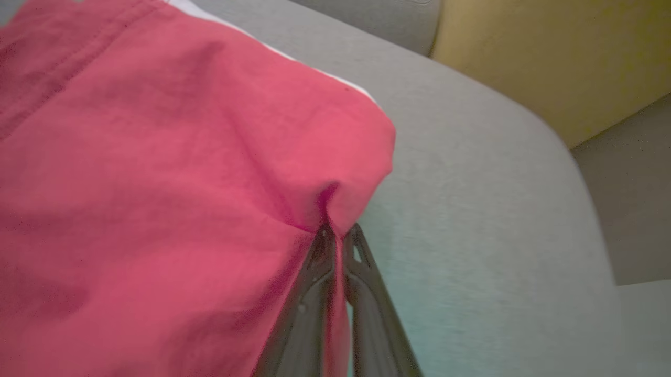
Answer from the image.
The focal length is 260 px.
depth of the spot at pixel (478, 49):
361 millimetres
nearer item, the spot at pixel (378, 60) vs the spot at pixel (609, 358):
the spot at pixel (609, 358)
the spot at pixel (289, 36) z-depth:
204 millimetres
